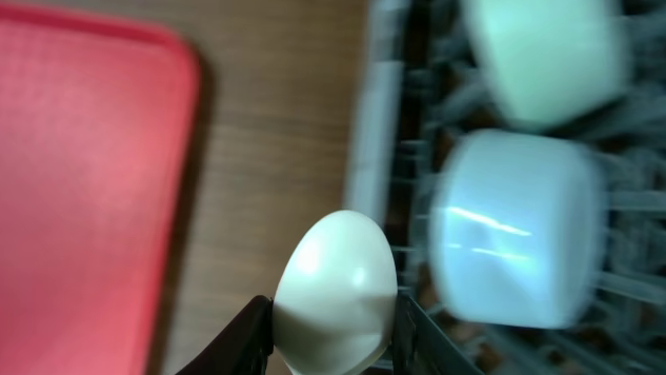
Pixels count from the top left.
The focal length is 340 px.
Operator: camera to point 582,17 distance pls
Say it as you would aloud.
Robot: One hundred fifty-four millimetres
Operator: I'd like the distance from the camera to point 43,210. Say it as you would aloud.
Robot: Two hundred eighty-two millimetres
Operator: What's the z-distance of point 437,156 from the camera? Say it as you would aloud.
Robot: Two hundred sixty-seven millimetres
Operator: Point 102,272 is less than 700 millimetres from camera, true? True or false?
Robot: True
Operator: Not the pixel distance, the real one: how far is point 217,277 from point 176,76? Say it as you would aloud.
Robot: One hundred seventy-one millimetres
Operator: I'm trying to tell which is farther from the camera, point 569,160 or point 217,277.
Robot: Point 217,277
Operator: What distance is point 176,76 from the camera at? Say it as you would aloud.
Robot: Two hundred eighty-four millimetres
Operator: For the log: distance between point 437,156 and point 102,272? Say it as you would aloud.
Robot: Two hundred eighty-eight millimetres
